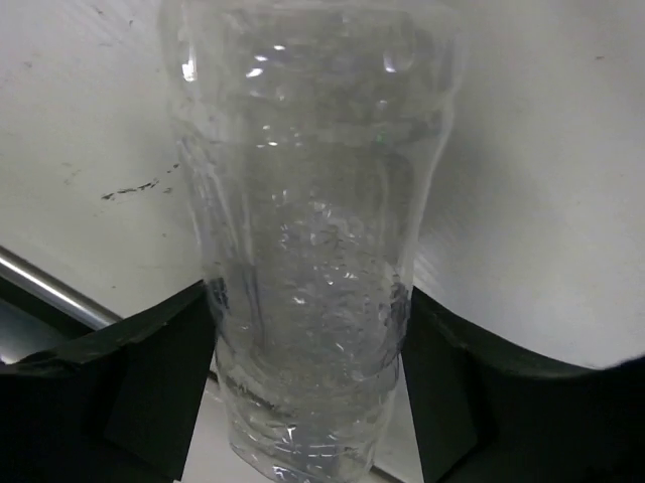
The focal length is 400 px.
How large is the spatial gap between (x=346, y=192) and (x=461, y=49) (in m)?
0.05

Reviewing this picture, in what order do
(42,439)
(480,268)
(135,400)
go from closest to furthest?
(42,439) < (135,400) < (480,268)

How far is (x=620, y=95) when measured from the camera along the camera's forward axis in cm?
12.1

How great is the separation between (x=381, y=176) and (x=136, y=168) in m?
0.09

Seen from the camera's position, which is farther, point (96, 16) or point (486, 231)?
point (486, 231)

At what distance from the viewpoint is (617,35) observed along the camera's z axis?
4.42 inches

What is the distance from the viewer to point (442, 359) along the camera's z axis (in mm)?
88

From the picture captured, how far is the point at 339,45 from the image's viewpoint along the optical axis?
0.364ft

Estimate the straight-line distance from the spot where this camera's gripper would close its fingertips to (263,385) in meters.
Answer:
0.04

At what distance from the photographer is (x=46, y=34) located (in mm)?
119

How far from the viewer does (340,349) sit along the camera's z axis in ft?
0.49

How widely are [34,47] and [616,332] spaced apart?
0.808ft

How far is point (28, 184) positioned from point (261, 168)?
0.09 m

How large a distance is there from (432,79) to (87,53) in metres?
0.11

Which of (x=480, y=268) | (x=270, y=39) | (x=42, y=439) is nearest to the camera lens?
(x=42, y=439)

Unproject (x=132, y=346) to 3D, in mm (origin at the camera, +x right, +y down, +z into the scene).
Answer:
(-40, 21, 82)

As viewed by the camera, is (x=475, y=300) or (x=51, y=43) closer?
(x=51, y=43)

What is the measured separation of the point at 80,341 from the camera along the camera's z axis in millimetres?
86

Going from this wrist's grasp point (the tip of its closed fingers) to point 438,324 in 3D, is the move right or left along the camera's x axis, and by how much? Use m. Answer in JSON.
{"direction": "right", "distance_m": 0.035}

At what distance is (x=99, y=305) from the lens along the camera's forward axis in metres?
0.18

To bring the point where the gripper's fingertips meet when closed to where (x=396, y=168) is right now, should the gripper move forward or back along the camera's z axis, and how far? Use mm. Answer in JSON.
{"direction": "back", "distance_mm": 19}

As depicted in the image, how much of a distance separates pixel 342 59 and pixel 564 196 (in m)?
0.09

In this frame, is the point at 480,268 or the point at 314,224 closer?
the point at 314,224

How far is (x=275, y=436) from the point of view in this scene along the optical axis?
172 millimetres

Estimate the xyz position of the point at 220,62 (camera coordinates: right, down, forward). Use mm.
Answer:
(-30, -53, 115)

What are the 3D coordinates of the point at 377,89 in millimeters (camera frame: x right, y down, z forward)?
(16, -46, 117)

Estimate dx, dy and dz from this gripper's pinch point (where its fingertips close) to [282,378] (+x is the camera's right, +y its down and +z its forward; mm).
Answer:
(-9, 36, 5)
